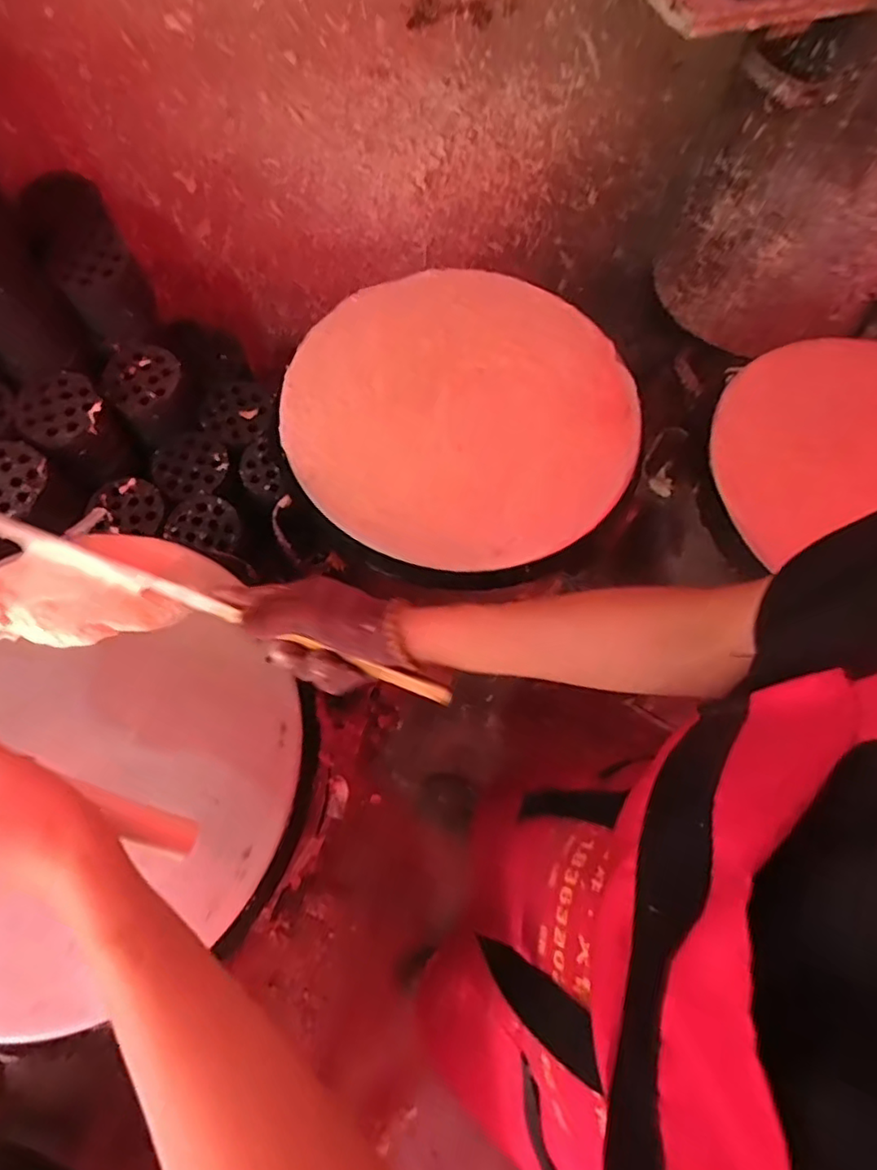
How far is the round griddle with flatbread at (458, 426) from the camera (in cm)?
65.6
